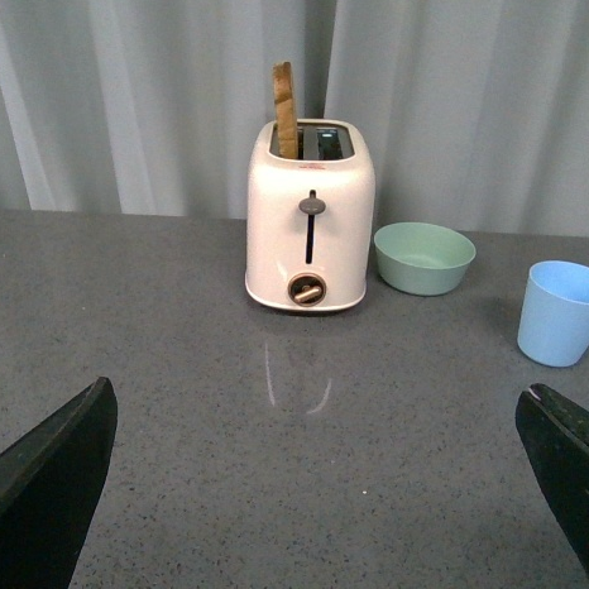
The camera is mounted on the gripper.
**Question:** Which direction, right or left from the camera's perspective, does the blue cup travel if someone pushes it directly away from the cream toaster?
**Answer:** right

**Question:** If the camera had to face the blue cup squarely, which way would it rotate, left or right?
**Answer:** right

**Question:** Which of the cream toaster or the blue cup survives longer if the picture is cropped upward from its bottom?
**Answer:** the cream toaster

